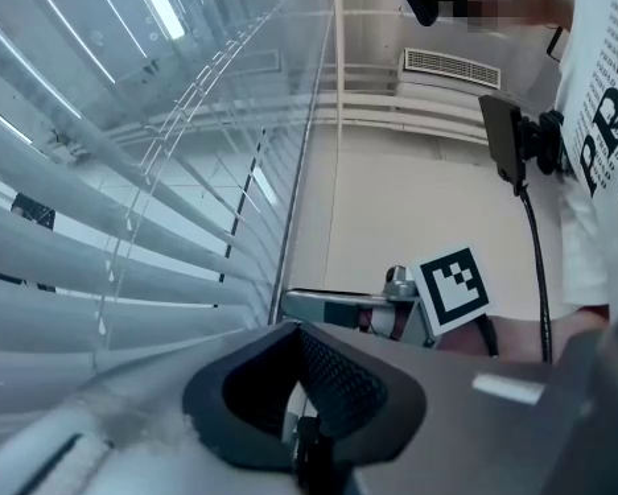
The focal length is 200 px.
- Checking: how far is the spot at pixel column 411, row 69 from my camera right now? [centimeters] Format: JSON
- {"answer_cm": 104.9}
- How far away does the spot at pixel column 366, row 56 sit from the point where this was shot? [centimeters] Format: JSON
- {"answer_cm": 128.2}
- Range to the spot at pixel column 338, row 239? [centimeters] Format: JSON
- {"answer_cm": 150.4}
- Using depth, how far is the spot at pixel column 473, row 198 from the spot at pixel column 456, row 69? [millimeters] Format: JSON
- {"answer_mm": 1133}
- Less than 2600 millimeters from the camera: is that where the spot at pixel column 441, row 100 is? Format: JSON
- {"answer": true}
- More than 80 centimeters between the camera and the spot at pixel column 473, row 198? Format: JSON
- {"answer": true}
